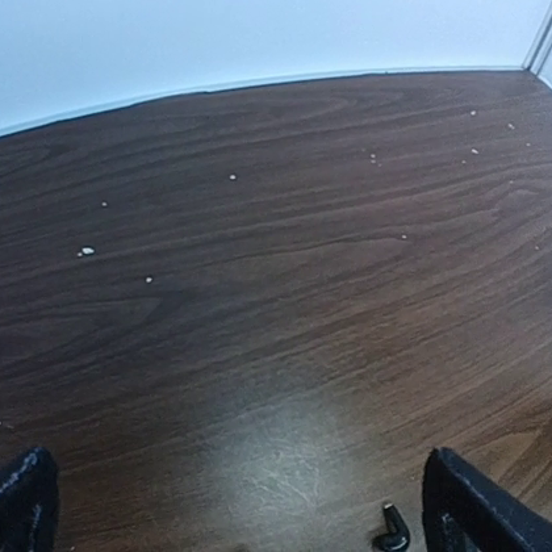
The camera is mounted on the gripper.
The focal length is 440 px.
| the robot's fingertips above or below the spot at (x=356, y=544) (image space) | Above. |
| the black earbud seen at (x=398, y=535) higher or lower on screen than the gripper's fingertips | Lower. |
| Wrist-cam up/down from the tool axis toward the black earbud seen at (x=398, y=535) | Down. |
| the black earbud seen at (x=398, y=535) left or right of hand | Right. |
